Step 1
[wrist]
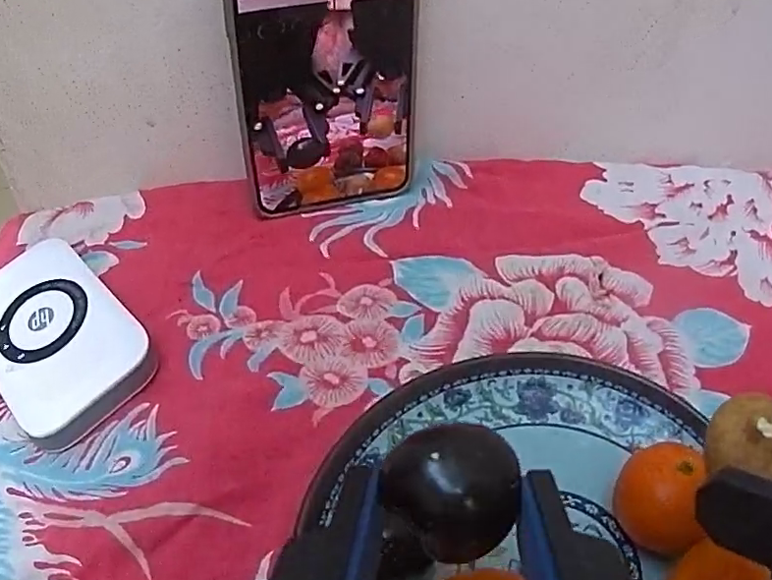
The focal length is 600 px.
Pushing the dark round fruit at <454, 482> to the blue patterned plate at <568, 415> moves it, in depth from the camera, farther
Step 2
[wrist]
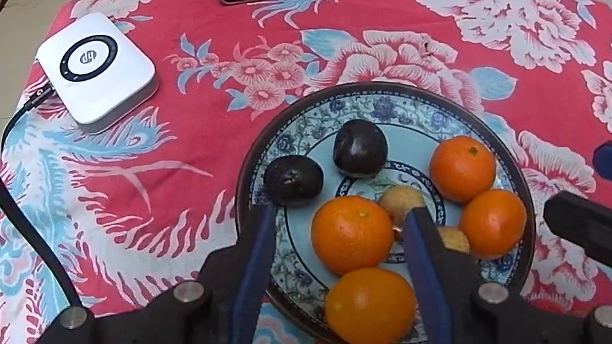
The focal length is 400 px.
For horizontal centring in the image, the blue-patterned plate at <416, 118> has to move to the left.
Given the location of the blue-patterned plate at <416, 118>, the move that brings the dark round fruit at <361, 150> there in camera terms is 34mm right, 15mm up and 38mm forward.
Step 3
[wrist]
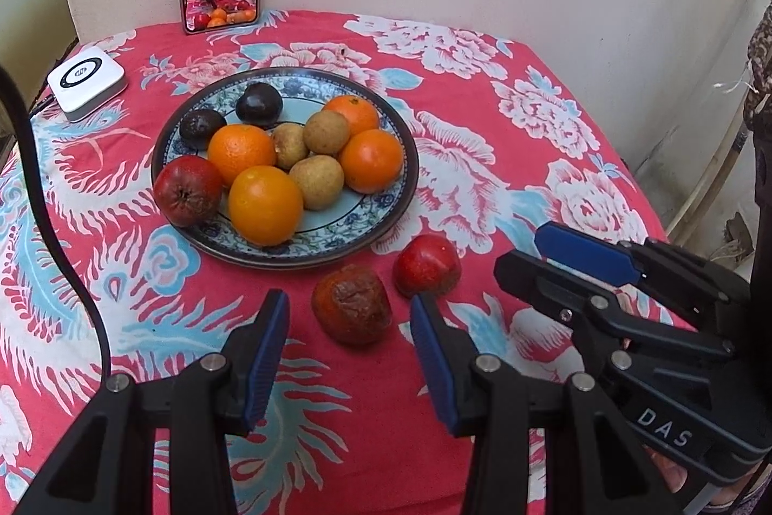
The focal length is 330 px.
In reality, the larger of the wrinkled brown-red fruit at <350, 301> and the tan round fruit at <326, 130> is the wrinkled brown-red fruit.
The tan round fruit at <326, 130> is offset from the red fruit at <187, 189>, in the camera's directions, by 55mm right, 30mm up and 31mm forward.
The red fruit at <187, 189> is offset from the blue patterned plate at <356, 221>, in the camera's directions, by 70mm left, 14mm up and 42mm back.
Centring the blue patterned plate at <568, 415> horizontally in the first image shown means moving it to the left.
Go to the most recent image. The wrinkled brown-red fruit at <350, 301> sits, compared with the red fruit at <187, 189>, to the right in the photo.
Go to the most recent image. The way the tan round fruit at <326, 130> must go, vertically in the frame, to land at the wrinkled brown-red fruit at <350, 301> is down.
